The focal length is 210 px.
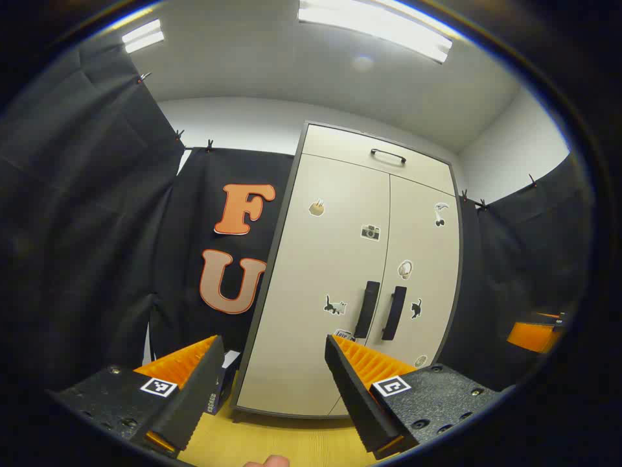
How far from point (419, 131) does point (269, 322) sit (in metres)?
2.540

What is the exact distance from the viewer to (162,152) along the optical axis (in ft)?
2.559

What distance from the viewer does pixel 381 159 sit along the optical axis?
0.565 meters

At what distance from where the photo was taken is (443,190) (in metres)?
0.521

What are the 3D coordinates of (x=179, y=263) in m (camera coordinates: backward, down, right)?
(-0.847, 0.165, -0.632)

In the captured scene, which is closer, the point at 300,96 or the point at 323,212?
the point at 323,212

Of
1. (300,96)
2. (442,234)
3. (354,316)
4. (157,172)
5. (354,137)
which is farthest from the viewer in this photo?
(300,96)

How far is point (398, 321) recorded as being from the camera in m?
0.418

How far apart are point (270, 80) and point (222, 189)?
1664 millimetres

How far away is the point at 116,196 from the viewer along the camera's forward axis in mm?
518

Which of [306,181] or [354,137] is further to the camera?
[354,137]

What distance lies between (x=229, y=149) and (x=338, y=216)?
987 mm

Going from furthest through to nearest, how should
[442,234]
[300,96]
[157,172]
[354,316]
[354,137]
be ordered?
1. [300,96]
2. [157,172]
3. [354,137]
4. [442,234]
5. [354,316]

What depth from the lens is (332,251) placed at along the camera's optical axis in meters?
0.465

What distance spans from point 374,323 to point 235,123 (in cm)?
203.7

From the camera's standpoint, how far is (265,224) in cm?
94.2

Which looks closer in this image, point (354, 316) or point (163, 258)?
point (354, 316)

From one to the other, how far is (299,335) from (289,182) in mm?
412

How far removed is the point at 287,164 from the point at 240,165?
267 mm

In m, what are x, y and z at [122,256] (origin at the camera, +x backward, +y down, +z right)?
(-0.572, 0.106, -0.752)

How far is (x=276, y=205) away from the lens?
38.39 inches

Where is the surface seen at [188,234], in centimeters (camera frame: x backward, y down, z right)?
(-90.7, 0.4, -60.7)

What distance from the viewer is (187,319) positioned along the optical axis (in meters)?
0.808
